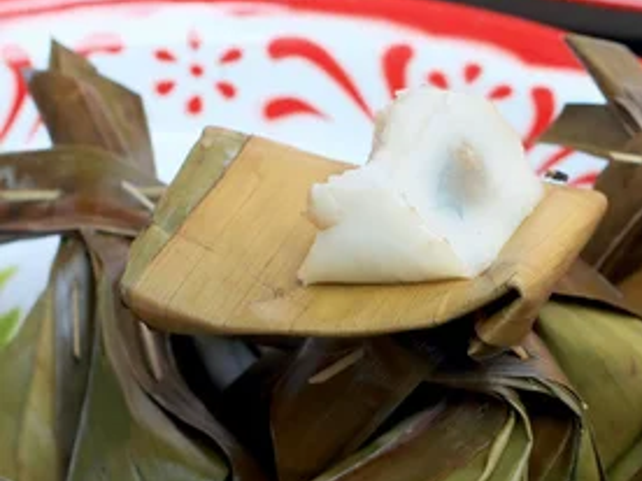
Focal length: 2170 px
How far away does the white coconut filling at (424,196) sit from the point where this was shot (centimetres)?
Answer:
36.4 cm
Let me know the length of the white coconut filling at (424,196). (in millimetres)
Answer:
44 mm
